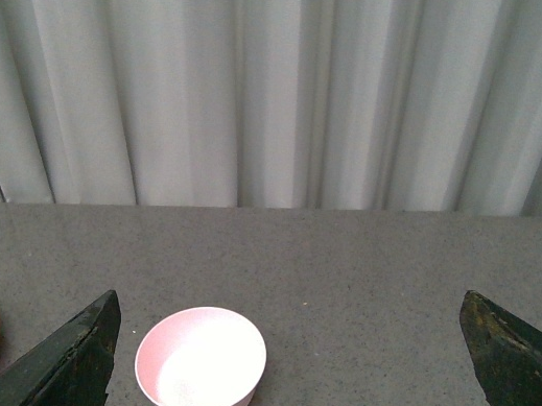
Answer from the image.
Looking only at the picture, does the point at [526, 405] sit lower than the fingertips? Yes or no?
yes
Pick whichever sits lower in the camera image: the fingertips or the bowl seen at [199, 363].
the bowl seen at [199, 363]
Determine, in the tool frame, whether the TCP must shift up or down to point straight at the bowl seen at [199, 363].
down
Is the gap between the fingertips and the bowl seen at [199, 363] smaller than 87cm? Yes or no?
yes
